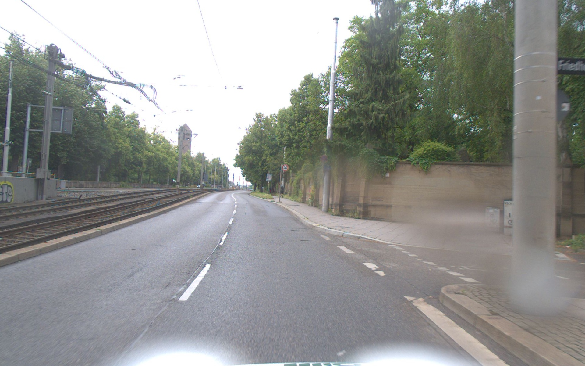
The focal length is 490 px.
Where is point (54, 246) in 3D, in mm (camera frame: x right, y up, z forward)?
(-5189, -1347, 10505)

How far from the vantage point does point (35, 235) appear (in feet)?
46.7

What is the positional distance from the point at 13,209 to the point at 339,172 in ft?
49.1

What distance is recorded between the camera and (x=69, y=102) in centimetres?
5285

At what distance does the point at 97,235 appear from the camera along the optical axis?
13135mm

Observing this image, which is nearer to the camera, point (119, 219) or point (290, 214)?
point (119, 219)

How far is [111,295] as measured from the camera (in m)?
6.63

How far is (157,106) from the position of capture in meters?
29.5

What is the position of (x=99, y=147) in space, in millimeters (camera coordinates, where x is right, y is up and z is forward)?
(-25455, 4023, 63246)

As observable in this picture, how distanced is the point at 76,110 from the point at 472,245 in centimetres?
5120

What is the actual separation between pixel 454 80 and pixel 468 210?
18.4 feet

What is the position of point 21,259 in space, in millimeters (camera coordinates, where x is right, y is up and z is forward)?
(-5079, -1391, 9053)

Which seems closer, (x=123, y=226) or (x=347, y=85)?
(x=123, y=226)

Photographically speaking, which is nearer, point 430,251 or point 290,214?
point 430,251

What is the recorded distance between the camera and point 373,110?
24308mm

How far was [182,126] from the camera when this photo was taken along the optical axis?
60.8 meters

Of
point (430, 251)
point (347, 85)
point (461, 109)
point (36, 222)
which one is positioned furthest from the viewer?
point (347, 85)

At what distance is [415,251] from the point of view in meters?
12.6

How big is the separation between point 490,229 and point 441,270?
13.4 m

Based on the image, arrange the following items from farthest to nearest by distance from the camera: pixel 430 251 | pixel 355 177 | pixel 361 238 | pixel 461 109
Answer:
pixel 355 177, pixel 461 109, pixel 361 238, pixel 430 251

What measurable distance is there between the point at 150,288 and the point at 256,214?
55.9 feet

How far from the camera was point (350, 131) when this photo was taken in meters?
26.8

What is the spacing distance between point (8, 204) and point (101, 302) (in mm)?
20352
